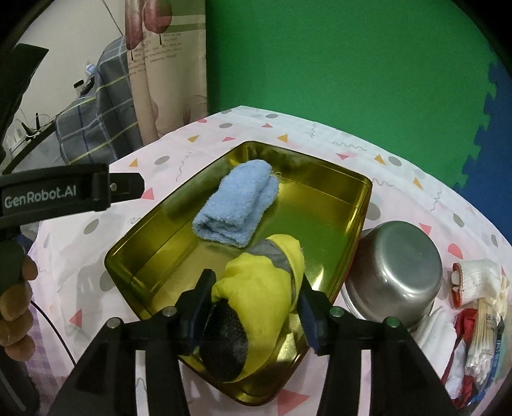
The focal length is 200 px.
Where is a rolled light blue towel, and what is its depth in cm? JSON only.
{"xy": [237, 202], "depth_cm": 19.3}
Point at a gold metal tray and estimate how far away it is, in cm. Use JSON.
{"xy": [166, 236], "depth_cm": 20.3}
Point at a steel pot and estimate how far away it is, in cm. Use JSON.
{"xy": [396, 269], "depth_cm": 12.6}
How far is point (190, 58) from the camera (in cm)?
40.6
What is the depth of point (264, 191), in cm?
21.7
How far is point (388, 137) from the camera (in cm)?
31.5
